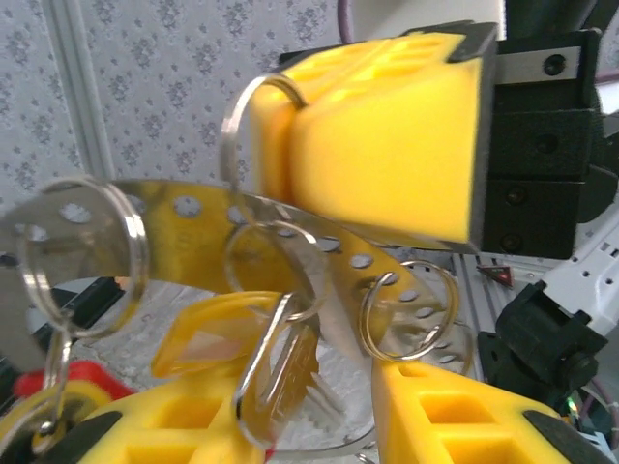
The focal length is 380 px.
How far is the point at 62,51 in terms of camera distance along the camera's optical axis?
0.659m

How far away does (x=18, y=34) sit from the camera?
0.595 metres

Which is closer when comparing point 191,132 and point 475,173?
point 475,173

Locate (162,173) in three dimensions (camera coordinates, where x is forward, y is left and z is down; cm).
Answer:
(77.4, 31.0, -12.1)

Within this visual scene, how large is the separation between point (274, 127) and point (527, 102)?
0.311 ft

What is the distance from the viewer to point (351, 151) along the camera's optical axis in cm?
6.1

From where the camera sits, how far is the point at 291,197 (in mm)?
64

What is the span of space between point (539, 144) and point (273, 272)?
3.55 inches

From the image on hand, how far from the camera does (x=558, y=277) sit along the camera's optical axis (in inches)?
14.53

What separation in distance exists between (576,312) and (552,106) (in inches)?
12.24

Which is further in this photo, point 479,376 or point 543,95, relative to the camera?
point 479,376

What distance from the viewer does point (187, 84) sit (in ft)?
2.209

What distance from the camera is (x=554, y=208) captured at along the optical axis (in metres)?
0.112

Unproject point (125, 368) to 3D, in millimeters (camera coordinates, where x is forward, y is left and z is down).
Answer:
(443, 222, 160)

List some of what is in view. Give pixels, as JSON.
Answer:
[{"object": "small split ring", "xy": [237, 114]}, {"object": "key", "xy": [276, 382]}, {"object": "keyring", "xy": [138, 244]}]

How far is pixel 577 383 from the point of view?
354mm

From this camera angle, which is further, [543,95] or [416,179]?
[543,95]

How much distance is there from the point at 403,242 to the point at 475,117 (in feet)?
0.085
